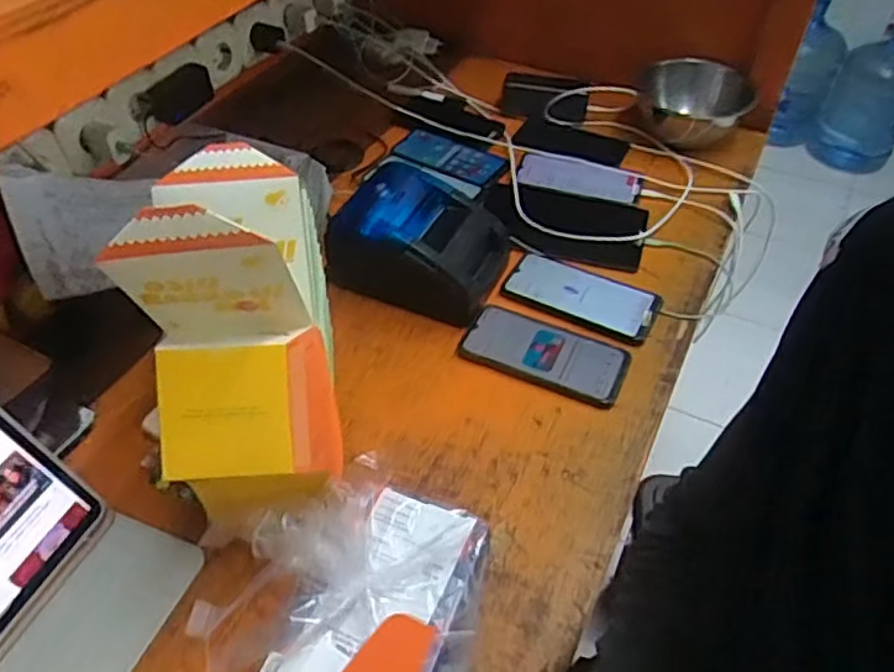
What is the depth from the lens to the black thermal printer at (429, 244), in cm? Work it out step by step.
Edge pixels: (342, 206), (490, 292)
Real size across the view: about 19.6 cm
Apparent size = sqrt((490 - 342)^2 + (292 - 206)^2) = 171 px
Focal length: about 690 px
Depth = focal length * real size / apparent size = 690 * 19.6 / 171 = 79.1 cm
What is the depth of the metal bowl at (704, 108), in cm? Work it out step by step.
Edge pixels: (637, 102), (756, 102)
Real size across the view: about 17.4 cm
Apparent size = 756 - 637 = 119 px
Depth = focal length * real size / apparent size = 690 * 17.4 / 119 = 100.9 cm
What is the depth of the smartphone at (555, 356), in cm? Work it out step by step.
Edge pixels: (469, 327), (622, 383)
Real size across the view: about 17.3 cm
Apparent size = sqrt((622 - 469)^2 + (383 - 327)^2) = 163 px
Depth = focal length * real size / apparent size = 690 * 17.3 / 163 = 73.2 cm
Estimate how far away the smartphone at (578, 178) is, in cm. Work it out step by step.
Edge pixels: (519, 165), (639, 191)
Real size across the view: about 17.0 cm
Apparent size = sqrt((639 - 519)^2 + (191 - 165)^2) = 123 px
Depth = focal length * real size / apparent size = 690 * 17.0 / 123 = 95.4 cm
